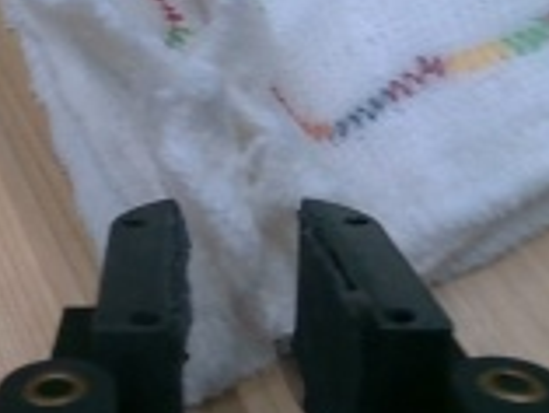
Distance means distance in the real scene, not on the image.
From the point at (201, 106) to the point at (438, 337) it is 5.8 centimeters.
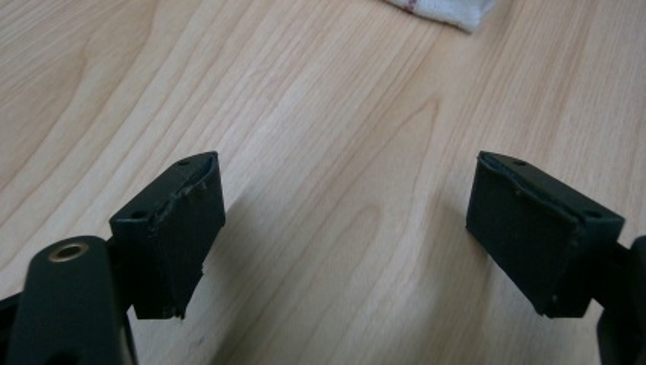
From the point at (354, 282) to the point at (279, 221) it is 2.9 centimeters.
